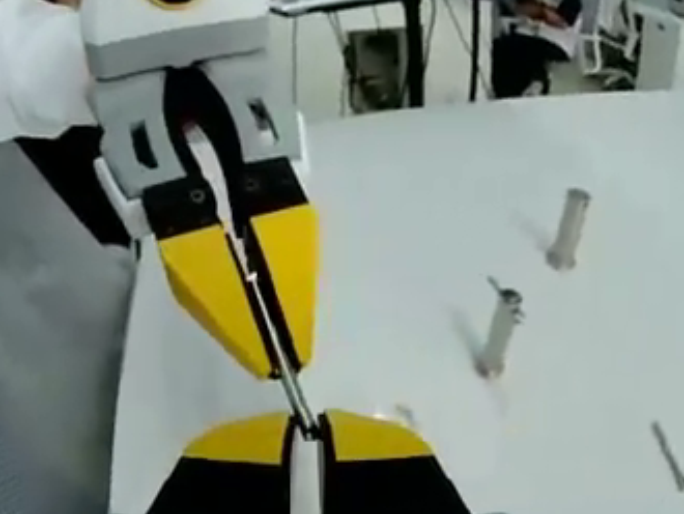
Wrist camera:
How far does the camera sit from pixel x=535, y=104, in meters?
Approximately 0.627 meters.
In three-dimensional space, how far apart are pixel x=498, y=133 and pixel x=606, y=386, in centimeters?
Roughly 38.9 centimeters.
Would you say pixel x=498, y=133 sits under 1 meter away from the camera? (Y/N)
Y
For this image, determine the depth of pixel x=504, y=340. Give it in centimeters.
It's 23.6 centimeters away.
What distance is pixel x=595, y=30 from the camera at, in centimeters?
Pixel x=595, y=30 sits about 202.6 centimeters away.
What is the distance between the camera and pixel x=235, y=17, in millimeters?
Approximately 147 millimeters.
